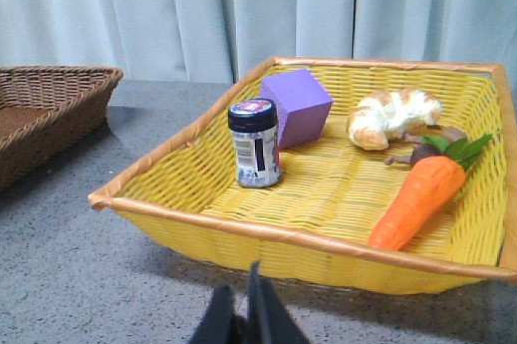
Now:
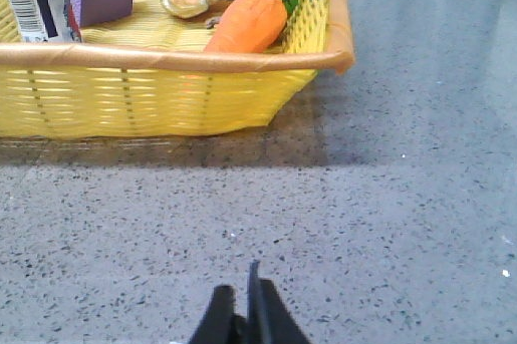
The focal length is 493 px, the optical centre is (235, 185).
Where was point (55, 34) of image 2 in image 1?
[263, 168]
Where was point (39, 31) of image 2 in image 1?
[252, 166]
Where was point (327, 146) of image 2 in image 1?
[494, 322]
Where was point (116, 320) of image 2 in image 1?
out of view
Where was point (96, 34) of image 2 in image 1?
[289, 159]
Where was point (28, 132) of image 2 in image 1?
[246, 269]
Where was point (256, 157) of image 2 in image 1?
[426, 322]
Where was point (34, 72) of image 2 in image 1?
[265, 242]
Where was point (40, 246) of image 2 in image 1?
out of view
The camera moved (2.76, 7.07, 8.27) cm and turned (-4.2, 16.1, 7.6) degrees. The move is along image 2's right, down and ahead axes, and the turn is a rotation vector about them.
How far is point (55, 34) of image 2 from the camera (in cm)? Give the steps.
Same point in image 1: (263, 168)
Lens distortion: small
With the camera's turn undone = (263, 168) rotated by (4.2, -16.1, -7.6) degrees = (118, 136)
Parallax in y = 136 - 34 = 102 px
Pixels from centre = 136 - 185 = -49 px
Depth = (focal length * move down - pixels from centre * move ahead) / parallax = (493 * 7.07 - (-49) * 8.27) / 102 = (3485.51 - (-405.23)) / 102 = 3890.74 / 102 = 38.1 cm
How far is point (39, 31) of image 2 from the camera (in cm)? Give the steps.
Same point in image 1: (252, 166)
Lens distortion: small
With the camera's turn undone = (252, 166) rotated by (4.2, -16.1, -7.6) degrees = (106, 136)
Parallax in y = 136 - 31 = 105 px
Pixels from centre = 136 - 185 = -49 px
Depth = (focal length * move down - pixels from centre * move ahead) / parallax = (493 * 7.07 - (-49) * 8.27) / 105 = (3485.51 - (-405.23)) / 105 = 3890.74 / 105 = 37.1 cm
